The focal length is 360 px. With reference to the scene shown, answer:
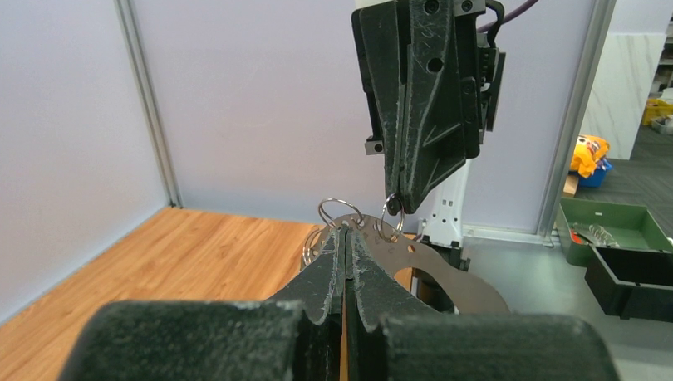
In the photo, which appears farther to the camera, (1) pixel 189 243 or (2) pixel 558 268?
(1) pixel 189 243

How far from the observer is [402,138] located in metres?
0.180

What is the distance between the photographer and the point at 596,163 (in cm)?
276.5

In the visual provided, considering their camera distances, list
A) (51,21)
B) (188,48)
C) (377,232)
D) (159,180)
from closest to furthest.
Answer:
(377,232)
(51,21)
(188,48)
(159,180)

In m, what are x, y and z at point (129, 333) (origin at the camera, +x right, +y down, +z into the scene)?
(-0.019, 0.013, 0.032)

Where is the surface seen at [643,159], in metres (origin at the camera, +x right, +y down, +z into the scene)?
(2.976, -0.299, 3.353)

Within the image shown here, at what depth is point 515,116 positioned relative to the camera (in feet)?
2.488

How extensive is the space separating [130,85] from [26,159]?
310 millimetres

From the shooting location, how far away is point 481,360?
0.100ft

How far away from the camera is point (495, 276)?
28.42 inches

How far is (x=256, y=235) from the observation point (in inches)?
35.03

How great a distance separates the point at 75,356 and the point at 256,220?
37.26 inches

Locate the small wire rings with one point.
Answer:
(339,201)

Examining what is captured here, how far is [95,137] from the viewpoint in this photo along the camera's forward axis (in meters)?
0.830

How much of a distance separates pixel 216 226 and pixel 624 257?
0.904 metres

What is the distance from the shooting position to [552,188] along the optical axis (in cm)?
79.5

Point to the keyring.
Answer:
(393, 227)

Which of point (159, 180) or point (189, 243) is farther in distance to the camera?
point (159, 180)

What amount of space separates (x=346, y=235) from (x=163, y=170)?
1.034 meters
